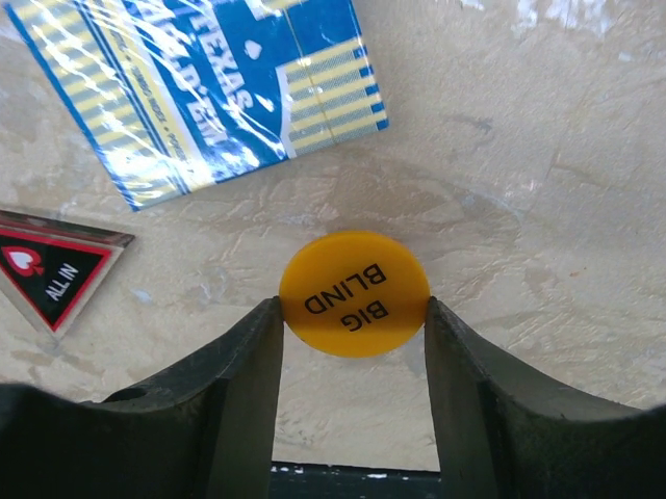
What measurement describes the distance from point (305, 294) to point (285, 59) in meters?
0.069

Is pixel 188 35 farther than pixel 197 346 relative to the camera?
No

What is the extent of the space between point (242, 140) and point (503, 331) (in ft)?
0.438

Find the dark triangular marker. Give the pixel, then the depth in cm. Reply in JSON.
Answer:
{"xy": [40, 265], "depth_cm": 18.6}

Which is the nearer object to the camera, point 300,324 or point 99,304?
point 300,324

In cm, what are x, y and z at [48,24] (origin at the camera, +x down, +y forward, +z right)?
(-6.1, 12.8, -7.7)

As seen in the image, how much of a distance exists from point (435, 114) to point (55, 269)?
0.520 ft

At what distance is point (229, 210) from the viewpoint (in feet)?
0.572

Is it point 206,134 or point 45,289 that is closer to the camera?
point 206,134

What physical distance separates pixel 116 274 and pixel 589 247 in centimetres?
19.2

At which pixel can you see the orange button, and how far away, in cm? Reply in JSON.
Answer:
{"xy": [355, 294], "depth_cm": 14.1}

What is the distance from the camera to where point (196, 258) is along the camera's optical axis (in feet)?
0.613

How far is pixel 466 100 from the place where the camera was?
147 mm

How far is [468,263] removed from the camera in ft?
0.580

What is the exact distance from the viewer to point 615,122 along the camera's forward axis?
0.476 ft

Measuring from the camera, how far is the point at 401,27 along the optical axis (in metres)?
0.138

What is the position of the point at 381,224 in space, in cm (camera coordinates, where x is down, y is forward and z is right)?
(-1.0, 17.2, 1.9)

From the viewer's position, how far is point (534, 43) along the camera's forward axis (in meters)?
0.136

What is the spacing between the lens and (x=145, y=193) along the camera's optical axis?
15.0 centimetres
